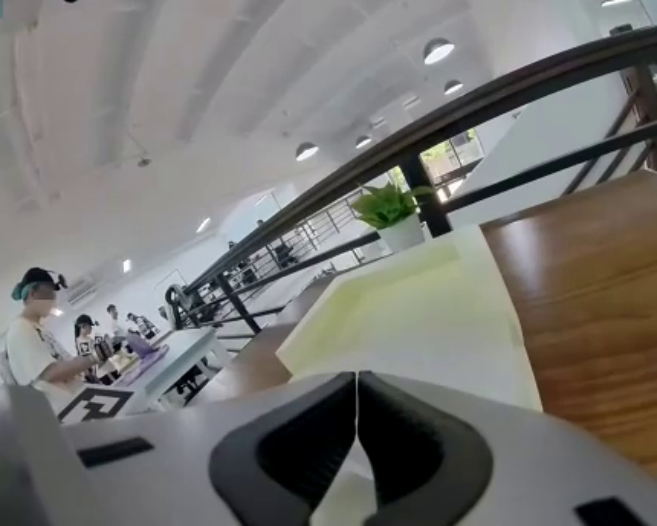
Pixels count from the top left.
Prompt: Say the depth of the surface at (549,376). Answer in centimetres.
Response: 12.9 centimetres

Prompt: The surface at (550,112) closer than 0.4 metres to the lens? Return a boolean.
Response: false

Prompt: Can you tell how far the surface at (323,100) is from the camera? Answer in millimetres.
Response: 4530 millimetres

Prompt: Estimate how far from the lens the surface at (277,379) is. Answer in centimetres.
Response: 39.6 centimetres

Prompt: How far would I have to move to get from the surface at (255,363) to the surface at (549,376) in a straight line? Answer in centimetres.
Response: 52.5 centimetres

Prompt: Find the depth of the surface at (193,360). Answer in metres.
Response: 0.934 metres

